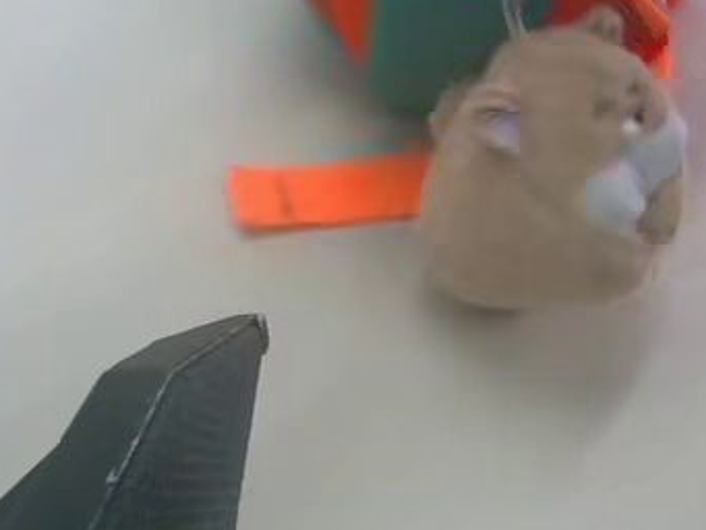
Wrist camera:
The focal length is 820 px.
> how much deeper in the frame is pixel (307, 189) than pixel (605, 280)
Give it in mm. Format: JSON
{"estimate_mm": 53}
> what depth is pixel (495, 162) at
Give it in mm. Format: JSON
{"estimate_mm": 207}
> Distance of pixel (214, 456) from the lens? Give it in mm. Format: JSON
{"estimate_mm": 84}
